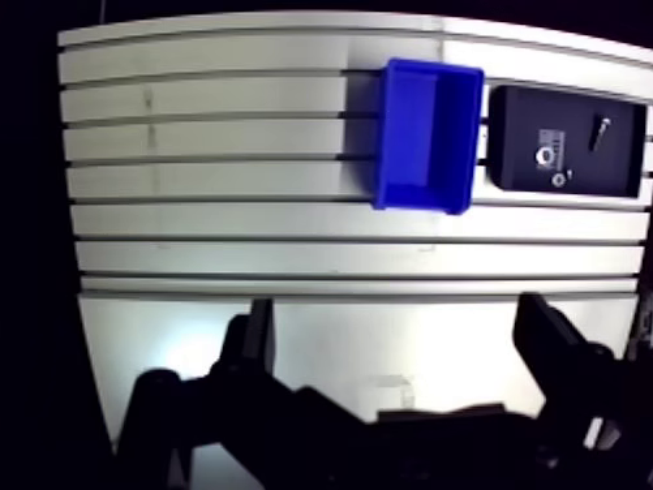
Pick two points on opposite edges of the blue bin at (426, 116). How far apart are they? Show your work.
Actual size ~ 10.9 cm
Edge pixels: (376, 132), (478, 142)
Apparent size = sqrt((478 - 376)**2 + (142 - 132)**2) = 102 px
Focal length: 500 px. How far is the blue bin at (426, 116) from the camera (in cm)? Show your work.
Distance = focal length * actual size / apparent size = 500 * 10.9 / 102 = 53.4 cm
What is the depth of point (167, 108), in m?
0.565
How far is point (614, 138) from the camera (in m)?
0.552
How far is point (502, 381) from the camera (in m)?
0.659
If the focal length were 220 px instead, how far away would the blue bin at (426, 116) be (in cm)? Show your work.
Distance = focal length * actual size / apparent size = 220 * 10.9 / 102 = 23.5 cm
